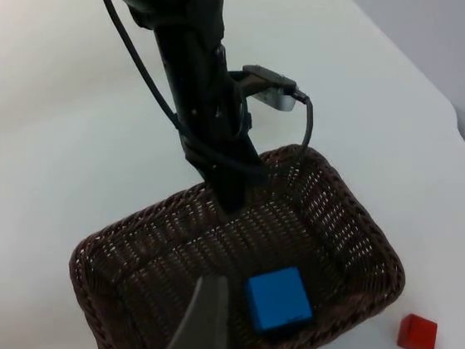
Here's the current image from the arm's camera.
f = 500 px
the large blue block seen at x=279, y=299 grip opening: 61 mm
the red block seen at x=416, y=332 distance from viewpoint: 521 mm
